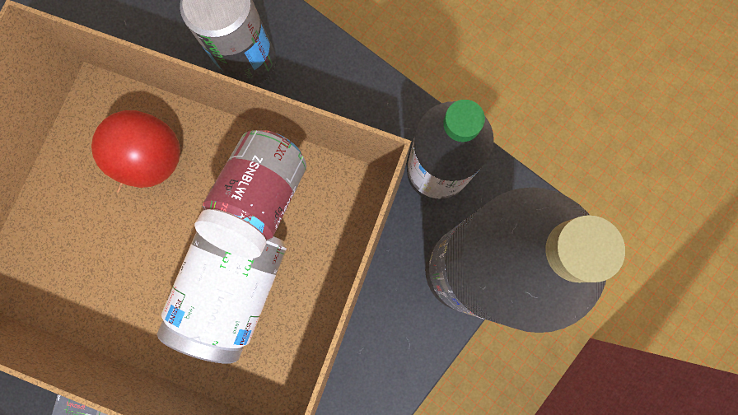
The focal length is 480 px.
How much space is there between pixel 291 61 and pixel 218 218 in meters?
0.259

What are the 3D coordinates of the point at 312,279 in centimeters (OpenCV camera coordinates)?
(-6.1, 7.8, 52.2)

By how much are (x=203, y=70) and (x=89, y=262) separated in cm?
25.8

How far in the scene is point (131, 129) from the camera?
1.538 ft

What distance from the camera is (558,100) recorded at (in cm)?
122.3

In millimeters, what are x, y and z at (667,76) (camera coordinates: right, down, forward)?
(757, -333, 1229)

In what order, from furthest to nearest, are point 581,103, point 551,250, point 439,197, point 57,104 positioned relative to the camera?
point 581,103
point 57,104
point 439,197
point 551,250

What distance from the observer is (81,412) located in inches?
18.43

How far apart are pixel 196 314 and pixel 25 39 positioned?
1.071 feet

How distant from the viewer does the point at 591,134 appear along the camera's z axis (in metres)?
1.207

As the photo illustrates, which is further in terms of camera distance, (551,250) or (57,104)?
(57,104)

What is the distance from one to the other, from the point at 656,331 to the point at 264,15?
43.23 inches

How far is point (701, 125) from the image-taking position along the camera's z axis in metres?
1.206

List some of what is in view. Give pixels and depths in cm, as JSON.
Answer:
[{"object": "bottle", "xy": [449, 149], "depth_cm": 39.6}, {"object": "jar", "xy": [217, 300], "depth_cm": 43.5}]

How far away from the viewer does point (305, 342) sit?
0.512 metres

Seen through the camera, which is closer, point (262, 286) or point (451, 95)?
point (262, 286)

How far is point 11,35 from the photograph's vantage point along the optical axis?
0.466 meters

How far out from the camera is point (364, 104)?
0.556 metres
